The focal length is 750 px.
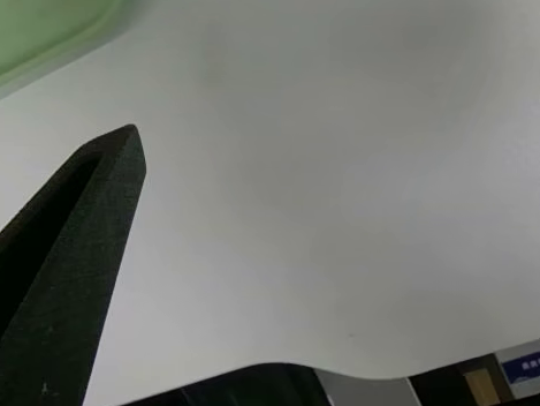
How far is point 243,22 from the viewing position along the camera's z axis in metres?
0.26

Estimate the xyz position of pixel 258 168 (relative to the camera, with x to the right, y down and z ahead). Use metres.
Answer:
(-0.003, -0.013, 0.282)

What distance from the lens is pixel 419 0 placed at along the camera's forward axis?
241 mm

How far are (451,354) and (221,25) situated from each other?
0.15m

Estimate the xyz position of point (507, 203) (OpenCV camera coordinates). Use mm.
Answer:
(83, 0, 254)

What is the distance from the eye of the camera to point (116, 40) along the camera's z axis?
284 mm

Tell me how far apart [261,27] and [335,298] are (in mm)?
106

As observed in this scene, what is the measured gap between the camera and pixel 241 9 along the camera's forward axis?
0.26 m

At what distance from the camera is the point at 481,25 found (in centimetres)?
23.7

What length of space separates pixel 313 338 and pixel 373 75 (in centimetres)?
10.9

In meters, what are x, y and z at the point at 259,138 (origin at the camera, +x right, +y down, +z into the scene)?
(-0.003, -0.024, 0.278)

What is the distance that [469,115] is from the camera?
0.815 feet

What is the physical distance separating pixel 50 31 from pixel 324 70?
4.18 inches

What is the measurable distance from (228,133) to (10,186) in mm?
102

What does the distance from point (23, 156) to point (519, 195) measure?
19.6cm

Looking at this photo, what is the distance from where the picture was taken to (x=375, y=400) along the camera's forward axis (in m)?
0.41

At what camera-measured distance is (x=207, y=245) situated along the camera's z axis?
301 millimetres

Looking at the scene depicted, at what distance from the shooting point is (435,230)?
267mm
